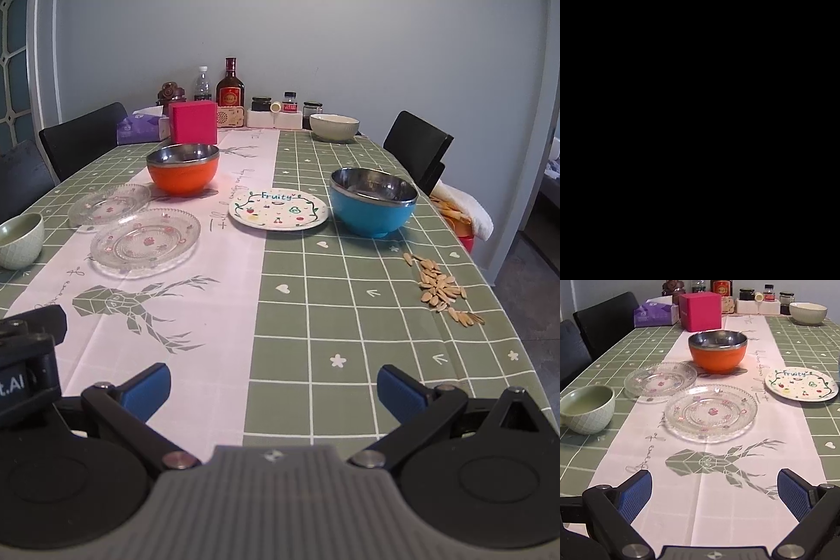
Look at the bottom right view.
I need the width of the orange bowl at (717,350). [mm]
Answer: 115
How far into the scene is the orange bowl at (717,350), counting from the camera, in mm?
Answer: 511
